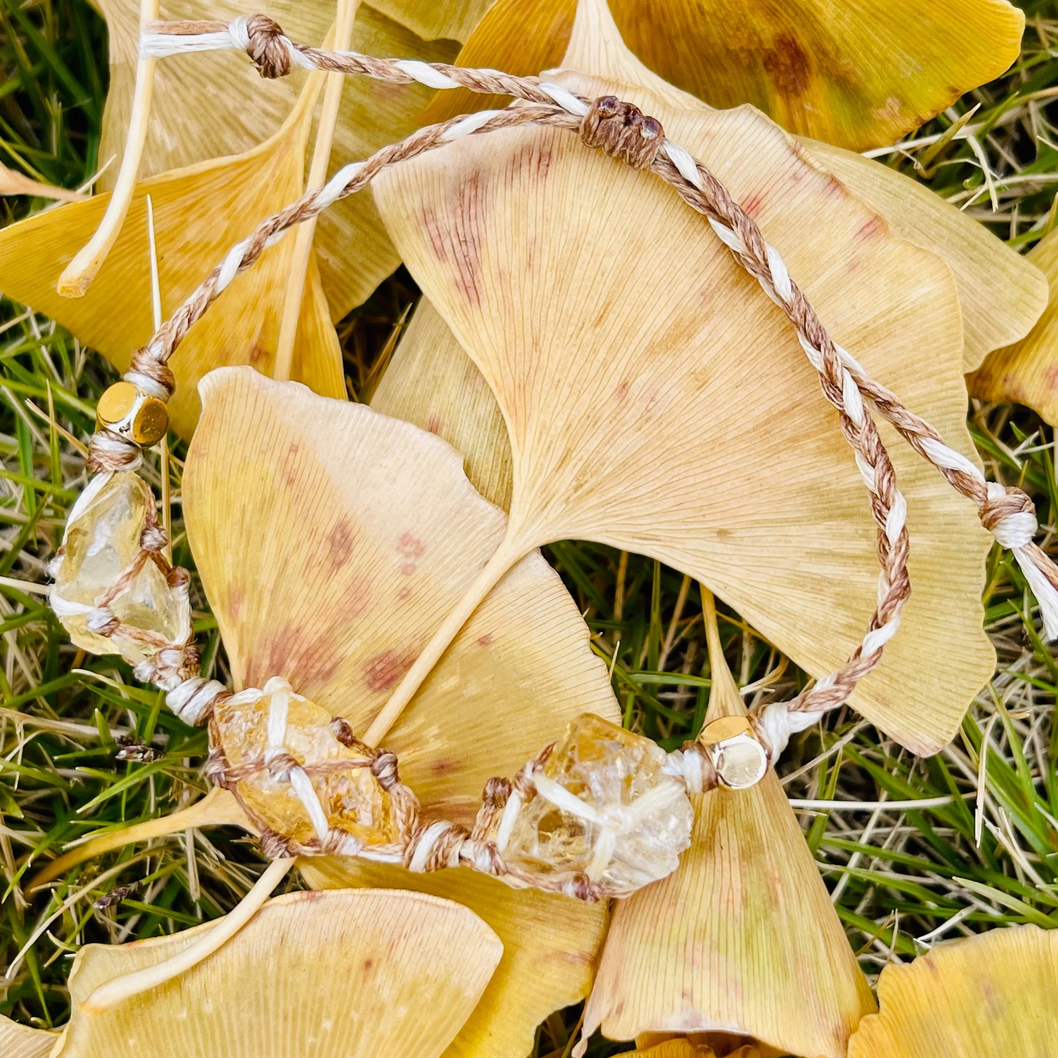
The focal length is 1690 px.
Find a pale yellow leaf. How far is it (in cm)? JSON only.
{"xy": [709, 379], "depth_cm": 13.6}
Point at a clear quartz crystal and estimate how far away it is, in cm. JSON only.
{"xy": [613, 806], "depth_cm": 13.0}
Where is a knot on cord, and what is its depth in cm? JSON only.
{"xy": [622, 131], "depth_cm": 13.1}
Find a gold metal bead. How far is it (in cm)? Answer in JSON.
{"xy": [734, 751], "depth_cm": 13.1}
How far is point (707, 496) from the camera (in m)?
0.138
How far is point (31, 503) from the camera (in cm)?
15.4
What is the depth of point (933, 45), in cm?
14.0
